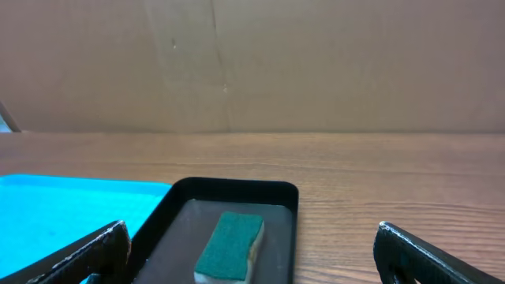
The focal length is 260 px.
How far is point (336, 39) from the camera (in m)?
0.523
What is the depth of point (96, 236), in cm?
7.8
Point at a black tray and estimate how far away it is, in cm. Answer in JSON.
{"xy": [237, 189], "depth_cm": 39.1}
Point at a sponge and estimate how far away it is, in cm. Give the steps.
Position in the image: (230, 246)
Edges: (207, 244), (255, 257)
Apparent size = sqrt((255 - 207)^2 + (257 - 244)^2) = 50 px
Physical size: about 5.6 cm
Depth = focal length * physical size / apparent size = 260 * 5.6 / 50 = 29.1 cm
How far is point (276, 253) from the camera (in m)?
0.307
